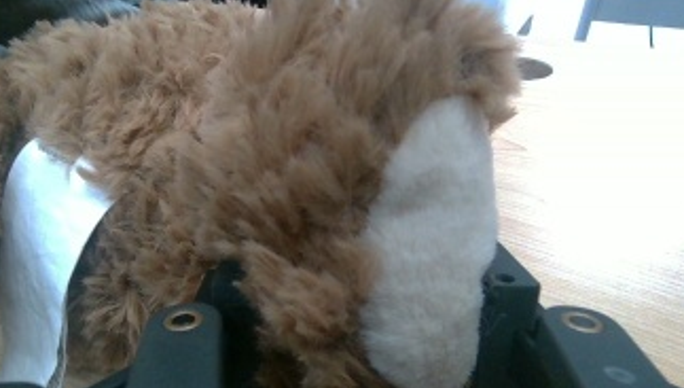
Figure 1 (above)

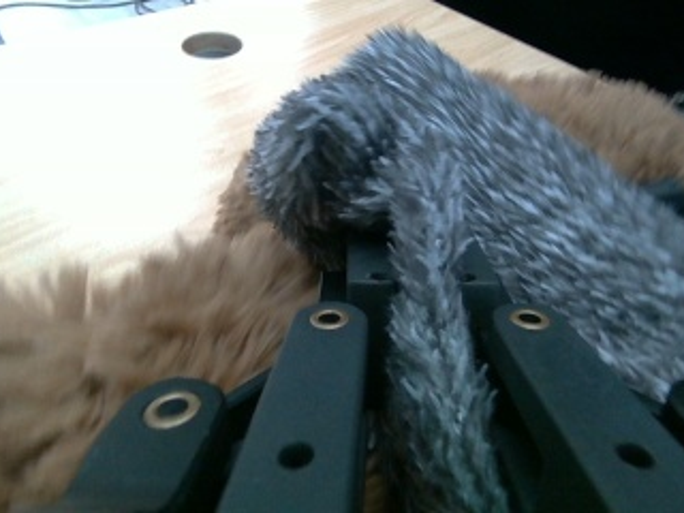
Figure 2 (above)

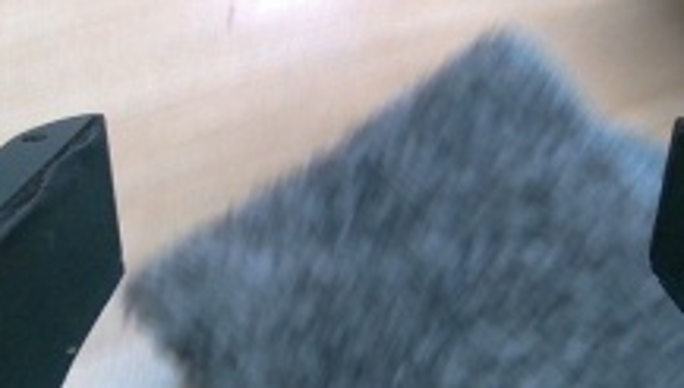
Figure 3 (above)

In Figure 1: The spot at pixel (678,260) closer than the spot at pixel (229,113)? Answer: No.
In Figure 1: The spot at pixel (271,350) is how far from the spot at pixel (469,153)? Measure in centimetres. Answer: 4.7
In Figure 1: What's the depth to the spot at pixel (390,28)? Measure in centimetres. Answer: 7.7
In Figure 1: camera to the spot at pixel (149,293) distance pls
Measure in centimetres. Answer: 9.8
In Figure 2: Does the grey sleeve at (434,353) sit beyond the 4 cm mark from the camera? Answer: Yes.
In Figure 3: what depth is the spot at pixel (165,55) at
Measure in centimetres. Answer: 21.8
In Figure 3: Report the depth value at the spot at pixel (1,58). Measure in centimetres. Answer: 21.5
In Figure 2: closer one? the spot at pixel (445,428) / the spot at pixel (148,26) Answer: spot at pixel (445,428)
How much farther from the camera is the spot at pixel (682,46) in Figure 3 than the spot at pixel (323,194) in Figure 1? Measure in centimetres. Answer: 15.2
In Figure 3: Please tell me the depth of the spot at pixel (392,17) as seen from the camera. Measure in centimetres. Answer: 23.1
